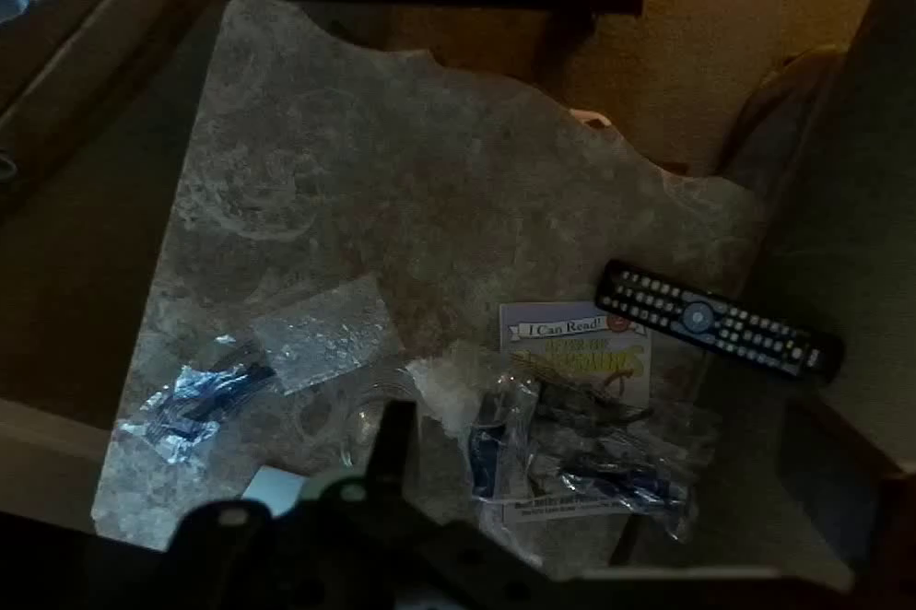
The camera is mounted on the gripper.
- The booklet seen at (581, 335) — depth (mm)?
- 674 mm.
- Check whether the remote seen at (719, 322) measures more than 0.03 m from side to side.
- Yes.
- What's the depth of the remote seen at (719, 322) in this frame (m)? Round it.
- 0.58 m.
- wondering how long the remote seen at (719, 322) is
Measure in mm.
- 216 mm.
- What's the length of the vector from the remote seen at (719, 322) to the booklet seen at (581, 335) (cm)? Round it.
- 14 cm.
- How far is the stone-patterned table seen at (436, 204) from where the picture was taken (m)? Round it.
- 0.64 m.
